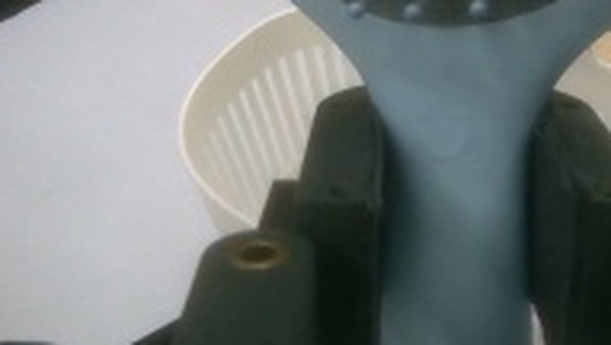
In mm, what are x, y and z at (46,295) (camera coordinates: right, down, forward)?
(-117, 55, 341)

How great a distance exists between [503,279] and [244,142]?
20.6 centimetres

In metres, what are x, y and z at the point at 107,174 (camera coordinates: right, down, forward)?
(-0.107, 0.000, 0.397)

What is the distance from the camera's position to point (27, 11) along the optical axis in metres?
0.546

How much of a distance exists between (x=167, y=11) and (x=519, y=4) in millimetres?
464

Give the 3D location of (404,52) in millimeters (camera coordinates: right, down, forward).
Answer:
(13, -15, 86)

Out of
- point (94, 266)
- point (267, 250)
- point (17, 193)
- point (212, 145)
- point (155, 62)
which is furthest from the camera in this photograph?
point (155, 62)

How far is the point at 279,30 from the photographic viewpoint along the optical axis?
0.932ft

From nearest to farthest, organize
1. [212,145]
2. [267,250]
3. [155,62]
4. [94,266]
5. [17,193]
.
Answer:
[267,250]
[212,145]
[94,266]
[17,193]
[155,62]

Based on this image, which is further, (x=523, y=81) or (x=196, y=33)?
(x=196, y=33)

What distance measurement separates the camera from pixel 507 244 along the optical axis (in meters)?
0.088

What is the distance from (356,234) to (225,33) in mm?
426

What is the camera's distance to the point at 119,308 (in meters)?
0.328

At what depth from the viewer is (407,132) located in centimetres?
8.8

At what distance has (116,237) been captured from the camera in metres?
0.360

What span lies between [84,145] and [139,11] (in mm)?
147

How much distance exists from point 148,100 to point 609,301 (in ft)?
1.287

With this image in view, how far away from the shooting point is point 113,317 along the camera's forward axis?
1.065ft

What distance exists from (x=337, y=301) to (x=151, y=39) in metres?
0.440

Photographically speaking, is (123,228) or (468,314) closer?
(468,314)

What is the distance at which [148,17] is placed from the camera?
515mm

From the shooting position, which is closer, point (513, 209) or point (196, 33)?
point (513, 209)

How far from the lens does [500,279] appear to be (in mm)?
88
